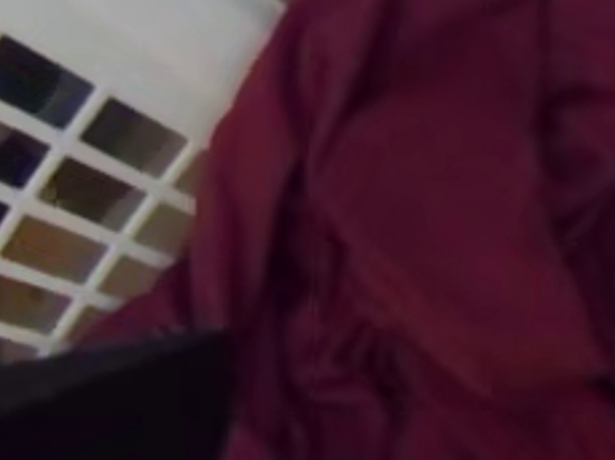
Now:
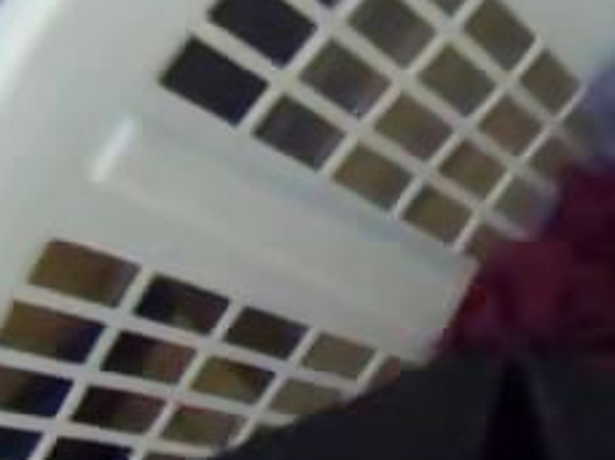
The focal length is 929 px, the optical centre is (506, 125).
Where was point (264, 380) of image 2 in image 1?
[33, 153]
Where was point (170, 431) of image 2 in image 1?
out of view
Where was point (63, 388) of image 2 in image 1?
out of view
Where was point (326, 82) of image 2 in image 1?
out of view
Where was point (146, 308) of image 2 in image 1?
out of view
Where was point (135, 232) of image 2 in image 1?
out of view
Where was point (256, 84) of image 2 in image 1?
out of view
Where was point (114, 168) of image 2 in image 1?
out of view
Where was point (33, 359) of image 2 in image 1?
out of view
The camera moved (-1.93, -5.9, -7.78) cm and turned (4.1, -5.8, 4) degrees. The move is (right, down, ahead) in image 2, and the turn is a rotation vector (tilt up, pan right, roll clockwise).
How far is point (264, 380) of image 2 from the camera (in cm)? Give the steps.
Same point in image 1: (33, 153)
Lens distortion: too large to triangulate
Estimated depth ≈ 31.0 cm
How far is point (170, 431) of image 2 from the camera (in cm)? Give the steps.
Same point in image 1: out of view, so can't triangulate
Estimated depth ≈ 28.7 cm
